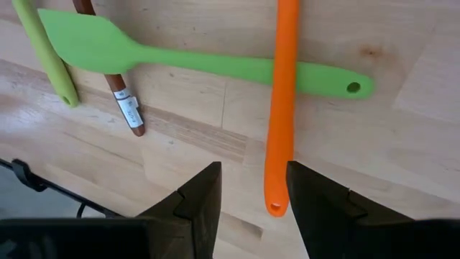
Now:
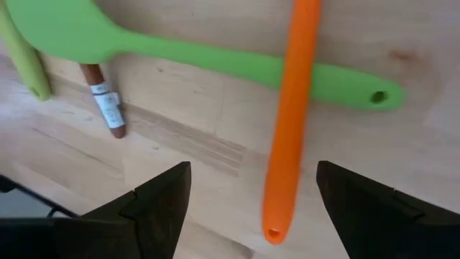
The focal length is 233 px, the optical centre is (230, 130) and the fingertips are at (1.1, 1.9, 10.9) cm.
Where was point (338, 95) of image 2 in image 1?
[320, 87]
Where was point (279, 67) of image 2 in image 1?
[270, 68]
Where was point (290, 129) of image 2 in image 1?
[281, 118]
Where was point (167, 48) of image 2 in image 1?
[177, 58]
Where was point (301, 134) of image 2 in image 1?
[290, 122]
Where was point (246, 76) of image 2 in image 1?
[244, 77]
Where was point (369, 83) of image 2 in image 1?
[344, 76]
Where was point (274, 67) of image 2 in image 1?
[266, 68]
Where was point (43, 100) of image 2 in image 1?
[73, 107]
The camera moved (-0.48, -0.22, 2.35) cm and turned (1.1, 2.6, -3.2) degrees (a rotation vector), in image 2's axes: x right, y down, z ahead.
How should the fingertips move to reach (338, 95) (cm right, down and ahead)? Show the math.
Same point in image 1: (320, 87)
Lens distortion: small
Corrected for the turn = (320, 87) rotated by (-1.1, -2.6, 3.2) degrees = (310, 97)
Disparity in x = 310 - 338 = -28 px
Pixels from centre = 310 - 230 = 80 px
Depth = (focal length * move right - pixels from centre * move ahead) / disparity = (233 * (-0.48) - 80 * 2.35) / (-28) = (-111.84 - 188) / (-28) = -299.84 / (-28) = 10.7 cm
Right of the camera = (x - centre x) * depth / focal length = (338 - 230) * 10.7 / 233 = 5.0 cm
Down from the camera = (y - centre y) * depth / focal length = (95 - 130) * 10.7 / 233 = -1.6 cm
Offset = (right, down, depth) - fingertips = (5.0, -1.6, 10.7) - (1.1, 1.9, 10.9) = (3.9, -3.5, -0.2) cm
Between the fingers? no
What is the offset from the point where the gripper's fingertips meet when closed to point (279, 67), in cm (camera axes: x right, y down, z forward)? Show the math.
Same point in image 1: (270, 68)
Lens distortion: small
Corrected for the turn = (270, 68) rotated by (-1.1, -2.6, 3.2) degrees = (262, 75)
Disparity in x = 262 - 279 = -17 px
Pixels from centre = 262 - 230 = 32 px
Depth = (focal length * move right - pixels from centre * move ahead) / disparity = (233 * (-0.48) - 32 * 2.35) / (-17) = (-111.84 - 75.2) / (-17) = -187.04 / (-17) = 11.0 cm
Right of the camera = (x - centre x) * depth / focal length = (279 - 230) * 11.0 / 233 = 2.3 cm
Down from the camera = (y - centre y) * depth / focal length = (67 - 130) * 11.0 / 233 = -3.0 cm
Offset = (right, down, depth) - fingertips = (2.3, -3.0, 11.0) - (1.1, 1.9, 10.9) = (1.2, -4.9, 0.1) cm
Between the fingers? no
